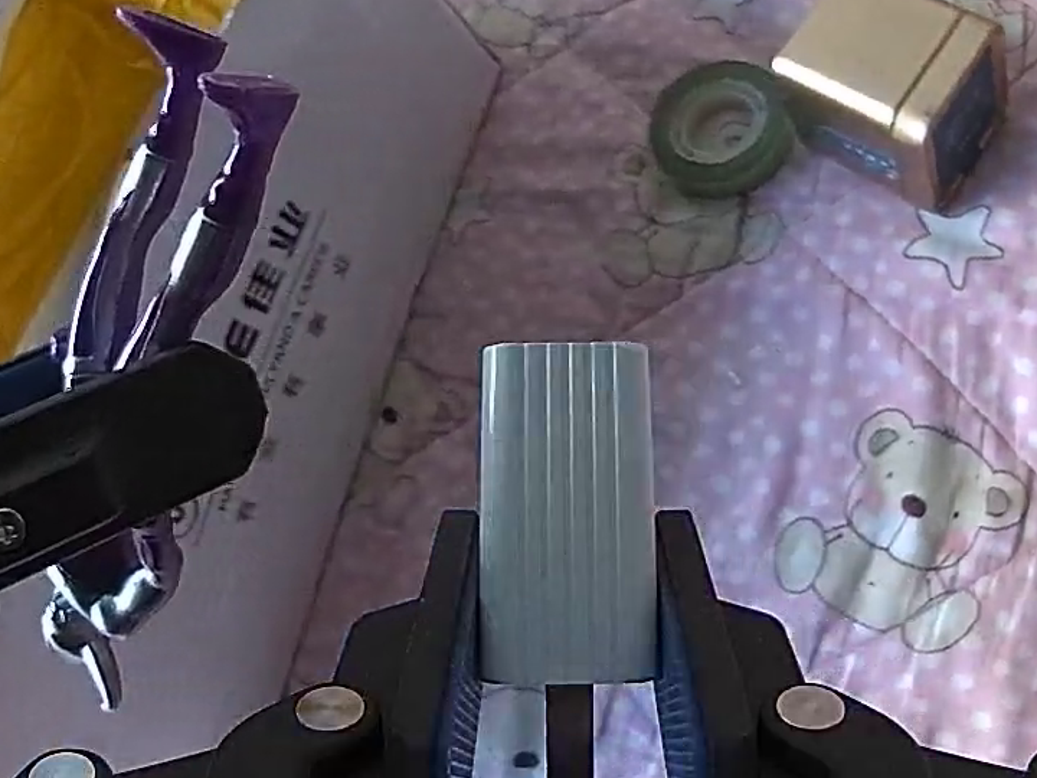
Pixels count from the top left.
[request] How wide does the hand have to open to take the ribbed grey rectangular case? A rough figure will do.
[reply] 2 centimetres
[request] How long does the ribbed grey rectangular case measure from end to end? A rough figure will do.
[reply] 4 centimetres
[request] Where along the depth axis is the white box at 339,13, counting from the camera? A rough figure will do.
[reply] 26 centimetres
